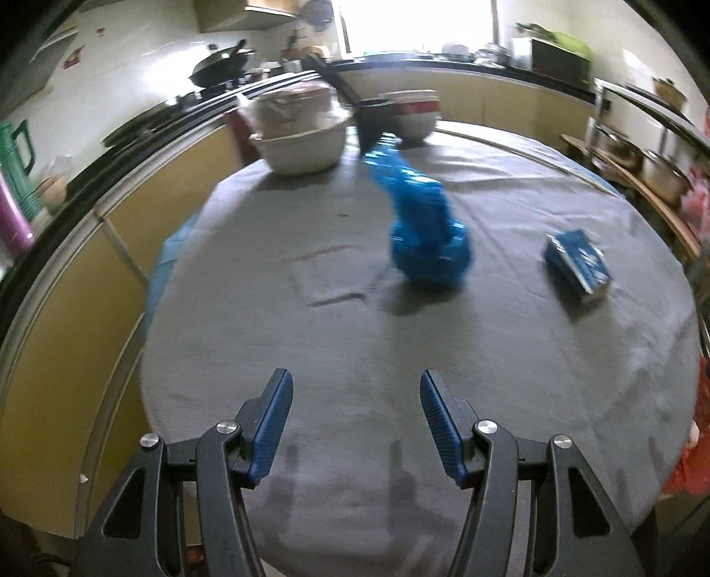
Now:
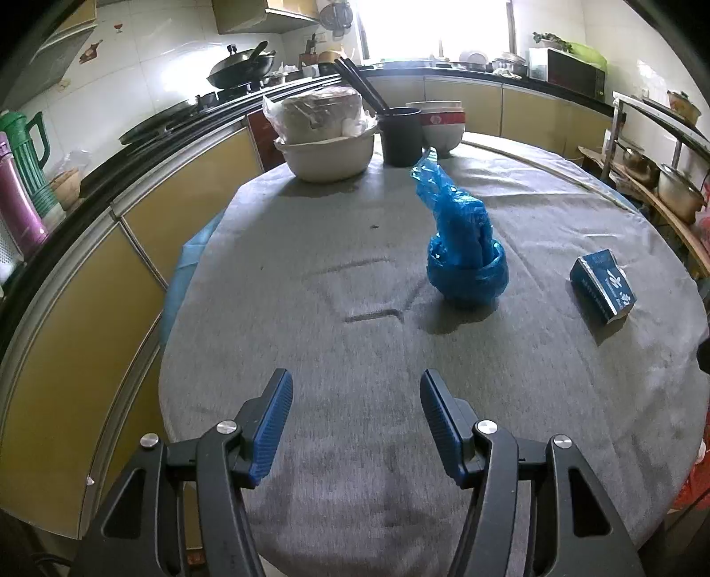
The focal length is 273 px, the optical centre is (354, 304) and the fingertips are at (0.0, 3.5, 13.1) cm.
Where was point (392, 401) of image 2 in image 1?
[354, 382]
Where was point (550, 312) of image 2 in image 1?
[520, 292]
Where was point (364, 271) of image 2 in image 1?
[332, 258]
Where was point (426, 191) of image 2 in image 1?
[381, 175]
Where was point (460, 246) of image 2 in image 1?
[418, 226]
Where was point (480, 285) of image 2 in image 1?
[443, 266]
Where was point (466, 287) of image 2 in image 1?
[428, 268]
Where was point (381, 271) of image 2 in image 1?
[348, 257]
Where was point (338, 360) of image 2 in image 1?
[304, 344]
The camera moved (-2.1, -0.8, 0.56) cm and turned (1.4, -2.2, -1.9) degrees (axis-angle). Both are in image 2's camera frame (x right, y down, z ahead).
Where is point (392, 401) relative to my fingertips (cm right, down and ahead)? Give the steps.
Match in image 1: (354, 382)
Lens distortion: small
With the camera's turn undone = (354, 382) rotated by (-1.4, 2.2, 1.9) degrees = (362, 389)
Shift in x = 362 - 392 = -30 px
Pixels from centre = 362 - 354 = 8 px
Depth = (focal length × move right - pixels from centre × move ahead) / shift = (273 × (-2.1) - 8 × 0.56) / (-30) = (-573.3 - 4.48) / (-30) = -577.78 / (-30) = 19.3 cm
Right of the camera ≈ 2.8 cm
Down from the camera ≈ 7.2 cm
Offset = (right, down, depth) - fingertips = (2.8, 7.2, 19.3) - (0.0, 3.5, 13.1) = (2.8, 3.7, 6.2) cm
Between the fingers? no
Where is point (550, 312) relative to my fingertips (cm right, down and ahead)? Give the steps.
Match in image 1: (520, 292)
Lens distortion: too large to triangulate
Depth by eye ≈ 21.2 cm
Right of the camera ≈ 18.7 cm
Down from the camera ≈ 0.7 cm
Offset = (right, down, depth) - fingertips = (18.7, 0.7, 21.2) - (0.0, 3.5, 13.1) = (18.7, -2.8, 8.1) cm
Between the fingers? no
